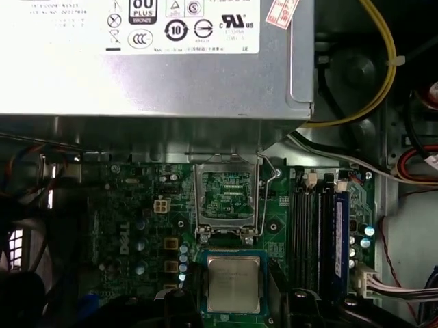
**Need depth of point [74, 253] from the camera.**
About 17.1 centimeters

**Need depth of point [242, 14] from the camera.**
About 8.0 centimeters

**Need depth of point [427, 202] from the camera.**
About 22.7 centimeters

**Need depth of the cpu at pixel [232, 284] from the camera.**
About 15.1 centimeters

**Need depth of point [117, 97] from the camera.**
About 8.1 centimeters

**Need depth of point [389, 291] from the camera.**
About 17.8 centimeters

